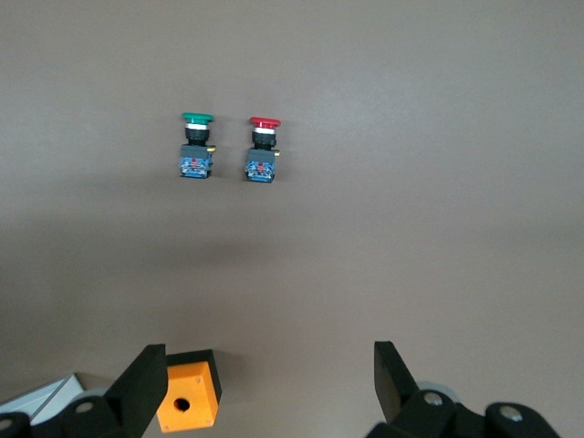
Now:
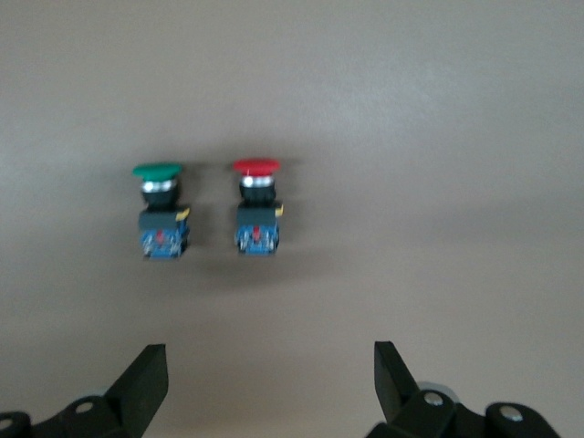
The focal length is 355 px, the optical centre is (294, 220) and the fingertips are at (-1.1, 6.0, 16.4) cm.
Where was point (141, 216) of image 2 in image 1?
[183, 147]
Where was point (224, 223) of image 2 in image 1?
[237, 161]
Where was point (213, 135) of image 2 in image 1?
[237, 99]
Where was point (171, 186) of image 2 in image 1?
[206, 128]
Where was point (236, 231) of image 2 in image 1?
[246, 164]
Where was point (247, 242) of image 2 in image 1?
[253, 172]
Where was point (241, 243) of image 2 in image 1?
[249, 173]
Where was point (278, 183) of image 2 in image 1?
[278, 137]
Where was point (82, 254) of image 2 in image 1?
[134, 171]
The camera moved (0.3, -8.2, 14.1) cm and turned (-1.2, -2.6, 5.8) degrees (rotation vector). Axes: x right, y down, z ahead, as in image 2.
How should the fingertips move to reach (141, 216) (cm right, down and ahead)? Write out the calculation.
Match in image 1: (183, 147)
Lens distortion: small
Corrected for the turn = (183, 147) rotated by (1.2, 2.6, -5.8) degrees = (193, 151)
Disparity in y = 151 - 216 = -65 px
Pixels from centre = 151 - 220 = -69 px
Depth = (focal length * move down - pixels from centre * move ahead) / disparity = (355 * (-8.2) - (-69) * 14.1) / (-65) = (-2911 - (-972.9)) / (-65) = -1938.1 / (-65) = 29.8 cm
Right of the camera = (x - centre x) * depth / focal length = (141 - 294) * 29.8 / 355 = -12.8 cm
Down from the camera = (y - centre y) * depth / focal length = (216 - 220) * 29.8 / 355 = -0.3 cm
From the fingertips = (right, down, depth) - fingertips = (-12.8, -0.3, 29.8) - (-1.1, 6.0, 16.4) = (-11.7, -6.3, 13.4) cm
Would closing now pinch that exact spot? no
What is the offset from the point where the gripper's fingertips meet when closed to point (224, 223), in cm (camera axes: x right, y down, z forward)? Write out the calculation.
Match in image 1: (237, 161)
Lens distortion: small
Corrected for the turn = (237, 161) rotated by (1.2, 2.6, -5.8) degrees = (247, 159)
Disparity in y = 159 - 223 = -64 px
Pixels from centre = 159 - 220 = -61 px
Depth = (focal length * move down - pixels from centre * move ahead) / disparity = (355 * (-8.2) - (-61) * 14.1) / (-64) = (-2911 - (-860.1)) / (-64) = -2050.9 / (-64) = 32.0 cm
Right of the camera = (x - centre x) * depth / focal length = (224 - 294) * 32.0 / 355 = -6.3 cm
Down from the camera = (y - centre y) * depth / focal length = (223 - 220) * 32.0 / 355 = 0.3 cm
From the fingertips = (right, down, depth) - fingertips = (-6.3, 0.3, 32.0) - (-1.1, 6.0, 16.4) = (-5.2, -5.7, 15.6) cm
Would closing now pinch that exact spot? no
